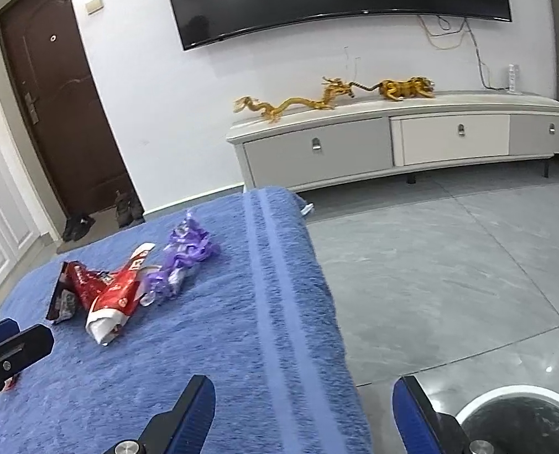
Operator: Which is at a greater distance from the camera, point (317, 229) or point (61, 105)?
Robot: Point (61, 105).
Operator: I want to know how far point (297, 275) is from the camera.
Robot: 35 cm.
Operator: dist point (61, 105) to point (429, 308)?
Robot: 253 cm.
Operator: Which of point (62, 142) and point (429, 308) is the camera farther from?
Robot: Point (62, 142).
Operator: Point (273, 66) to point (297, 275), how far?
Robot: 133 cm.
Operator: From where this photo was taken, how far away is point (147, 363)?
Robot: 29 cm.
